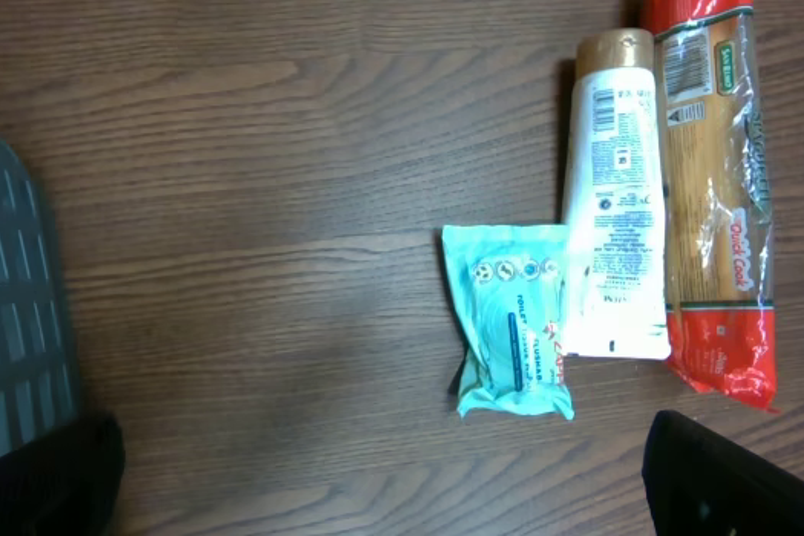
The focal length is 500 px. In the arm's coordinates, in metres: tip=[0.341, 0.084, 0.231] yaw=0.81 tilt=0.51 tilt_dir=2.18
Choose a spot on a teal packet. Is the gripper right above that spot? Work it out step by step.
Teal packet: at (504, 259)
Going straight down, the gripper lands at: (335, 328)
Error right in the image ≈ 0.109 m
Error up in the image ≈ 0.047 m
Image right, in the arm's axes = (cos(yaw), sin(yaw)) = (cos(0.81), sin(0.81)) = (0.689, 0.724)
Image up, in the arm's axes = (-sin(yaw), cos(yaw)) = (-0.724, 0.689)
Move = error right × image right + error up × image up = 0.109 × (0.689, 0.724) + 0.047 × (-0.724, 0.689) = (0.041, 0.111) m
New position = tip + move = (0.341, 0.084) + (0.041, 0.111) = (0.382, 0.195) m
Distance to move = √(0.041² + 0.111²) = 0.118 m
Lined up (within 0.02 m)? 0.118 ≥ 0.02, so no
